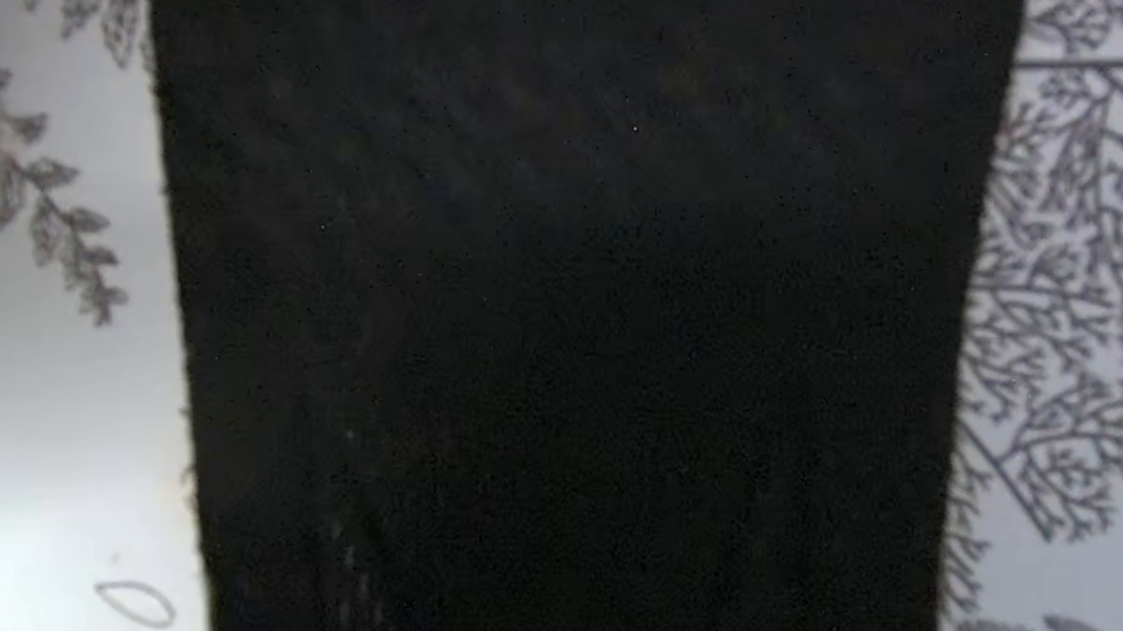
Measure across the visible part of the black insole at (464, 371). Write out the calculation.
Real size ~ 7.0 cm
Opposite edges: (189, 371), (956, 371)
Apparent size = 956 - 189 = 767 px
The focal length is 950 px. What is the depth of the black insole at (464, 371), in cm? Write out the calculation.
Distance from the camera = focal length * real size / apparent size = 950 * 7.0 / 767 = 8.7 cm
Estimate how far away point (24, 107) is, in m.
0.090
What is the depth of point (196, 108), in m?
0.083
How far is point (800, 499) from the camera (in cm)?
8.7
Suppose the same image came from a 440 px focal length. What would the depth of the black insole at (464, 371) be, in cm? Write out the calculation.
Distance from the camera = focal length * real size / apparent size = 440 * 7.0 / 767 = 4.0 cm
